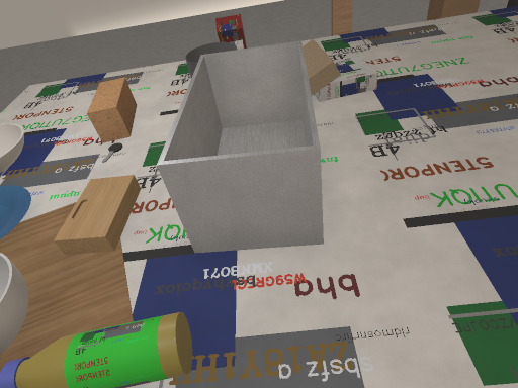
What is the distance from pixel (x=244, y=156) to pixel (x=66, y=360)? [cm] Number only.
22.0
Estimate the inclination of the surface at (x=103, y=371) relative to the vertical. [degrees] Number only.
42
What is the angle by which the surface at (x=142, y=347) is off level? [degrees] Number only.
21
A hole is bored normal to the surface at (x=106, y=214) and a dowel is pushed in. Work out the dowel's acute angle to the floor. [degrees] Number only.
90
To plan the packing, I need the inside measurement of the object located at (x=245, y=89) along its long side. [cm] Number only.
25.5
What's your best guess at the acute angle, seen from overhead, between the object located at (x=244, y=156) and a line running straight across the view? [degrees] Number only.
88
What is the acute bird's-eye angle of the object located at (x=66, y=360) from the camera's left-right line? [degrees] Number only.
8
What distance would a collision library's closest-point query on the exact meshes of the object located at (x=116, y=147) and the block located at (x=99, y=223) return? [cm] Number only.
8.0
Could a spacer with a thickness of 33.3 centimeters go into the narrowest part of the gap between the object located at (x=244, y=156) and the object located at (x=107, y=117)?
No
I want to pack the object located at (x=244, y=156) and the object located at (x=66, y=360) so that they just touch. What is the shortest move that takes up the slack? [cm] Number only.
9.2
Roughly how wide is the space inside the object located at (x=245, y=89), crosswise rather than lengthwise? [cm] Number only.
13.7
